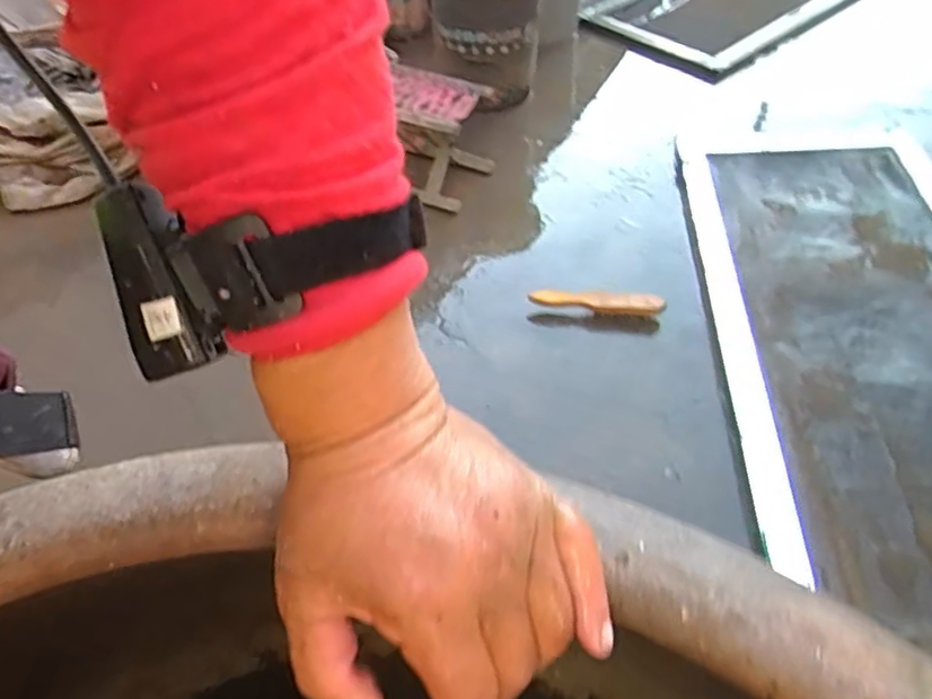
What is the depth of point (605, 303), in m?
1.321
